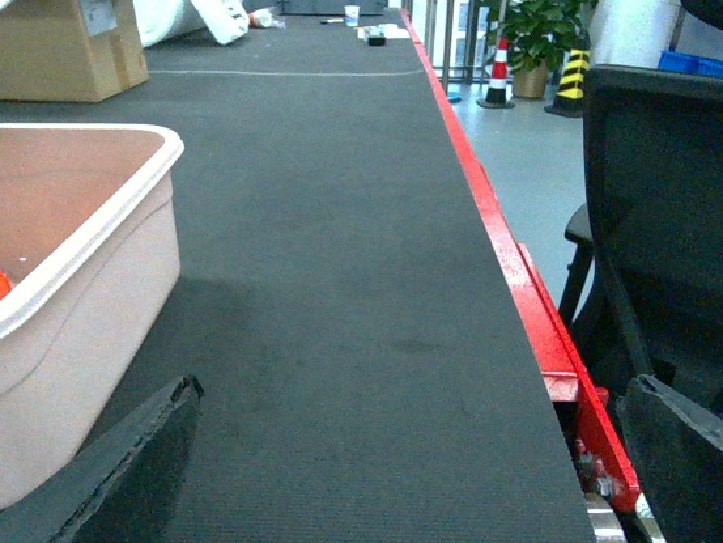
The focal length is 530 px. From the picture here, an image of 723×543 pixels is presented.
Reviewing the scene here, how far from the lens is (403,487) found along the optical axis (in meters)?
0.334

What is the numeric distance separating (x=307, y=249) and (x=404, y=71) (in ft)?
3.505

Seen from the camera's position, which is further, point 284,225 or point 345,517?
point 284,225

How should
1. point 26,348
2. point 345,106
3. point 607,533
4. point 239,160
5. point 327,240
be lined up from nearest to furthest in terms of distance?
point 26,348 < point 607,533 < point 327,240 < point 239,160 < point 345,106

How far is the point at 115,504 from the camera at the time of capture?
76mm

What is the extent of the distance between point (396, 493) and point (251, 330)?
0.656ft

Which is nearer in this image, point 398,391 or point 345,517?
point 345,517

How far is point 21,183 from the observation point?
49.1 cm

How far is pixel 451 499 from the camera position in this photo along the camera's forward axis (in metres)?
0.328

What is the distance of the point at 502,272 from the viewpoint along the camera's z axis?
55.3cm

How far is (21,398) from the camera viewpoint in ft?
0.891

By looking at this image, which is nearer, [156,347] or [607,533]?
[607,533]

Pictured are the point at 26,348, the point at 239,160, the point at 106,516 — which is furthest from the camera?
the point at 239,160

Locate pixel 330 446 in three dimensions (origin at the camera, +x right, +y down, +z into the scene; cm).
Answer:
(-2.2, 12.1, 35.8)

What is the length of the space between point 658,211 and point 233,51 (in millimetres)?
1522

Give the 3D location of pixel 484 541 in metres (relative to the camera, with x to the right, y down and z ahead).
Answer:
(0.072, 0.159, 0.306)

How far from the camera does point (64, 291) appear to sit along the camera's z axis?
29.4cm

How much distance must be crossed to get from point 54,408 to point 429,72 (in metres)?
1.417

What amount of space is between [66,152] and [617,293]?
2.439 ft

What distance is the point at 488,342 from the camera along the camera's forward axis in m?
0.452

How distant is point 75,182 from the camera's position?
0.491 m

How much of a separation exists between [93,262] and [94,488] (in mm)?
286

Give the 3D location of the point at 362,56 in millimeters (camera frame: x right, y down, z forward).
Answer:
(4, -697, 1699)
